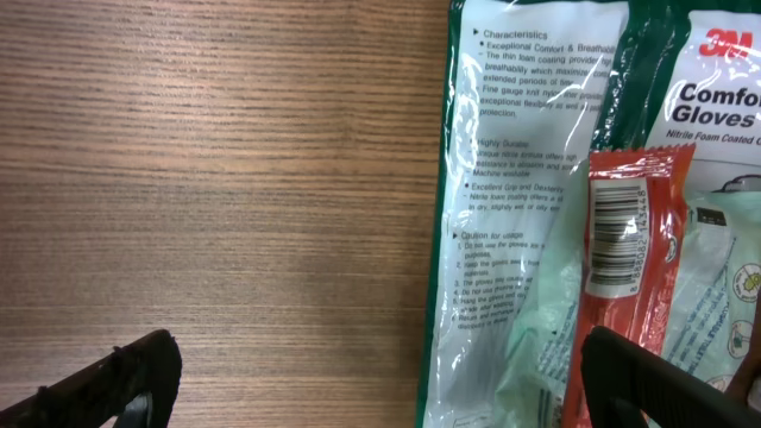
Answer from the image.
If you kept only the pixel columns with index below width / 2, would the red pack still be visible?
no

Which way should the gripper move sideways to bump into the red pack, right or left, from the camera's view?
right

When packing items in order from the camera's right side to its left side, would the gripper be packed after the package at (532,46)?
yes

